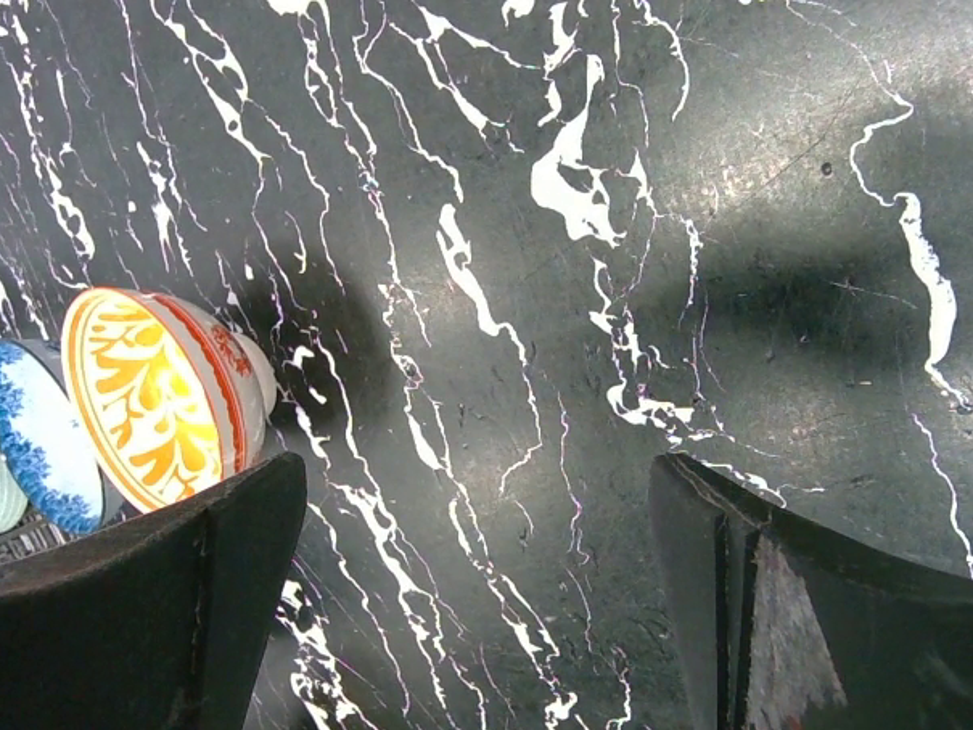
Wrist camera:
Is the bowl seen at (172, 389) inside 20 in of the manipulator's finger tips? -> Yes
